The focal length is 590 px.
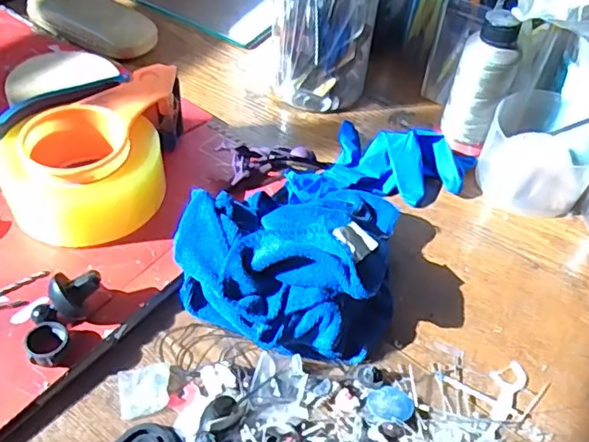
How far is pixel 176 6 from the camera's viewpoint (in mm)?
743

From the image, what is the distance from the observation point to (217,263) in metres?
0.40

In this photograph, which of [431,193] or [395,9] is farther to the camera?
[395,9]

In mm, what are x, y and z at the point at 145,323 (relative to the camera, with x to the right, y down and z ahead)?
(-105, 73, 408)

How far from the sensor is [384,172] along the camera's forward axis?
535 millimetres

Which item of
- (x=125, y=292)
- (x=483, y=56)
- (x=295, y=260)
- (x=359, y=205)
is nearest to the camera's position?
(x=295, y=260)

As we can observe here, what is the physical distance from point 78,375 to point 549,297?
35.2 cm

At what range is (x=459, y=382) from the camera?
40.5 cm

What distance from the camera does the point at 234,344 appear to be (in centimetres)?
40.4

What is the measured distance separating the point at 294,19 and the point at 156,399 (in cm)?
35.8

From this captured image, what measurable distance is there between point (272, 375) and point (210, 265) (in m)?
0.09

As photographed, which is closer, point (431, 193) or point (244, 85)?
point (431, 193)

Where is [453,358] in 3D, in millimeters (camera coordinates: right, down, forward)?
(113, 99, 417)

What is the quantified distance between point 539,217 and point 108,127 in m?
0.37

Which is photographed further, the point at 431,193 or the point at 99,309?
the point at 431,193

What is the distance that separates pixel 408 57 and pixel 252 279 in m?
0.39

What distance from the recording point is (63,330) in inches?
14.66

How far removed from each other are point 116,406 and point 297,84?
358 mm

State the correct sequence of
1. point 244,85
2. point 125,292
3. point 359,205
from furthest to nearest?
1. point 244,85
2. point 359,205
3. point 125,292

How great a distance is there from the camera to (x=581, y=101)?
542mm

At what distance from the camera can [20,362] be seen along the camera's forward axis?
36.6cm

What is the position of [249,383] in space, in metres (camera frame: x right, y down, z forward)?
(-0.029, 0.106, 0.375)

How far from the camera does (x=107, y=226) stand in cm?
44.1
